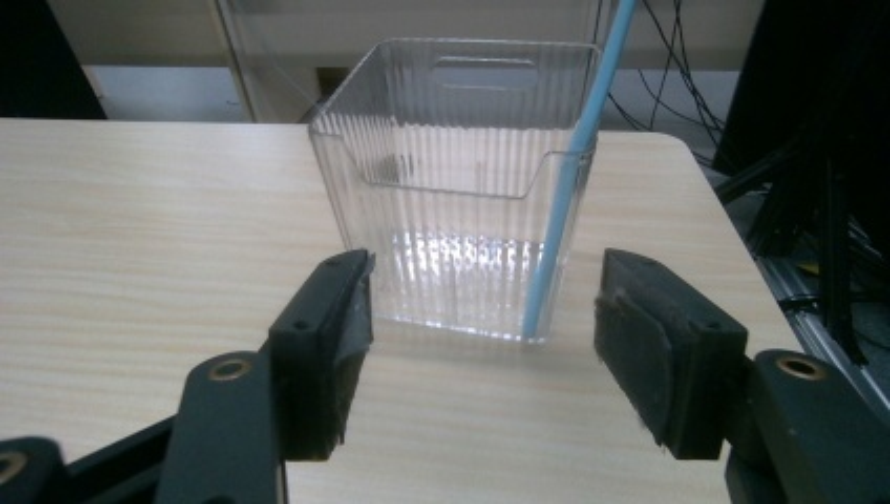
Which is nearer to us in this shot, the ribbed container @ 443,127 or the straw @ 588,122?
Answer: The straw
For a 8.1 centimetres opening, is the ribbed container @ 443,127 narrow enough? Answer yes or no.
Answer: No
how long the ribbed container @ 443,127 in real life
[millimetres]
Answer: 145 millimetres
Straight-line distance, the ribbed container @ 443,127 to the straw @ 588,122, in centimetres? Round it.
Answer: 11 centimetres
